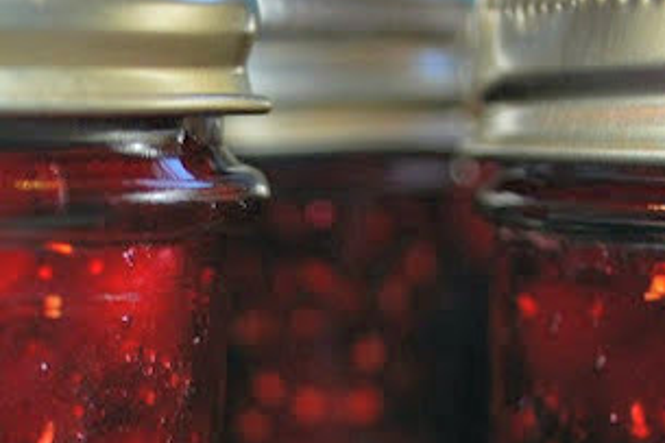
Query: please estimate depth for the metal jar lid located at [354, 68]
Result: I'd say 25.6 cm.
